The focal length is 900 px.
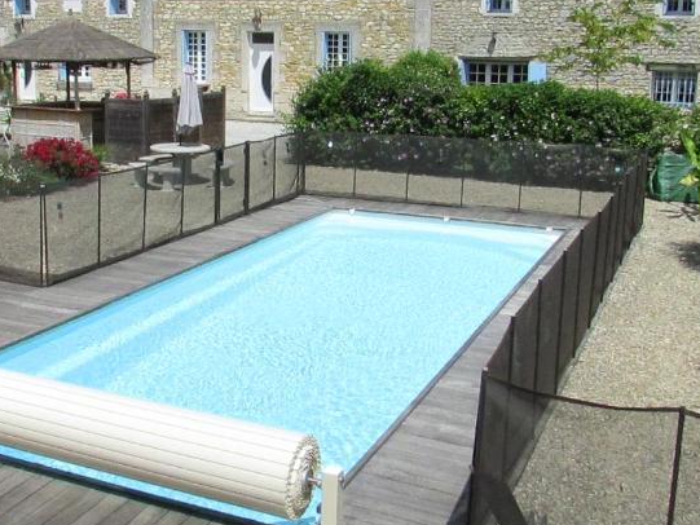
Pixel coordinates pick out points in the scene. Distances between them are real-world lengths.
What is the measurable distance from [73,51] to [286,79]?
9382 mm

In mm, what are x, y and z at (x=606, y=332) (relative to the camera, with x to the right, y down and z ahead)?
(2826, 765, 10295)

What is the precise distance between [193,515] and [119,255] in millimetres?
6602

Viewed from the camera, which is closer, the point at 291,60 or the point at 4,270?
the point at 4,270

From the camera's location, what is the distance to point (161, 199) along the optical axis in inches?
494

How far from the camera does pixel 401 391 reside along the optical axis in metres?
9.29

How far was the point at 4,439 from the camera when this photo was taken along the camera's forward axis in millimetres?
5906

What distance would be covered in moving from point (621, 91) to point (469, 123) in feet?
21.8

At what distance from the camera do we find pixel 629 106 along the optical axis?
1868 cm

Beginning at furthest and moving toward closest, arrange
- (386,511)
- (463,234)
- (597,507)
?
(463,234)
(386,511)
(597,507)

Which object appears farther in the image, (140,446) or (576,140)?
(576,140)

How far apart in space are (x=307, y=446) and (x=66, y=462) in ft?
5.91

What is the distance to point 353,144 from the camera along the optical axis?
16.8 metres

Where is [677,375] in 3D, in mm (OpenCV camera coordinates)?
(3144, 1076, 9036)

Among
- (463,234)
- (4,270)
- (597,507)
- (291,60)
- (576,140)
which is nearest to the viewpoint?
(597,507)

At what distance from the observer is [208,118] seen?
20.9 metres

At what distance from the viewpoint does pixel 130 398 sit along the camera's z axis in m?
5.74

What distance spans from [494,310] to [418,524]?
16.4 ft

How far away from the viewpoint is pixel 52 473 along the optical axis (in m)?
6.13

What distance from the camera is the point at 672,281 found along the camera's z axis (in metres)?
12.4

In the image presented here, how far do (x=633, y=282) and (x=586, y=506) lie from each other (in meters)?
7.79

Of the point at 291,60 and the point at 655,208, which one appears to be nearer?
the point at 655,208

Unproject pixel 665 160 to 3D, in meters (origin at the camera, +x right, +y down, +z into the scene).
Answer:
(6.02, -1.97, 17.61)
